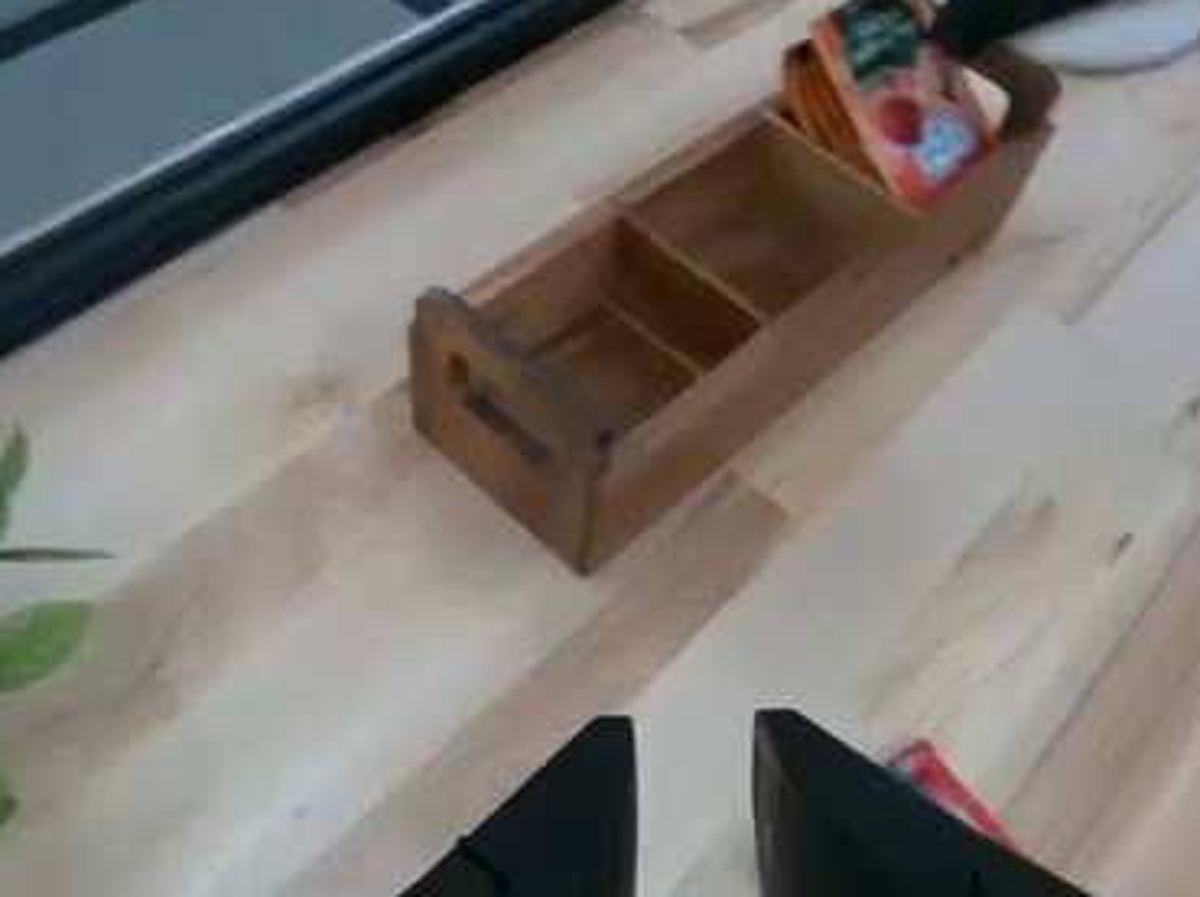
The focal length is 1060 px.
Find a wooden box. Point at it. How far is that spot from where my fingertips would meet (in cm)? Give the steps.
Where the fingertips would meet: pixel (702, 766), depth: about 11.0 cm
Wooden box: pixel (616, 359), depth: about 35.6 cm
Ahead = object depth - fingertip depth = 35.6 - 11.0 = 24.6 cm
Right of the fingertips: about -0.6 cm
Down from the fingertips: about -9.4 cm
Distance = sqrt(ahead^2 + right^2 + down^2) = sqrt(24.6^2 + (-0.6)^2 + (-9.4)^2) = 26.3 cm
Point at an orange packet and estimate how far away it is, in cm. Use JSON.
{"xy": [928, 134], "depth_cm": 37.0}
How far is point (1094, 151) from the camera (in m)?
0.455
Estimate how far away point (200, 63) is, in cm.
168.8
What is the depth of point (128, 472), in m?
0.324
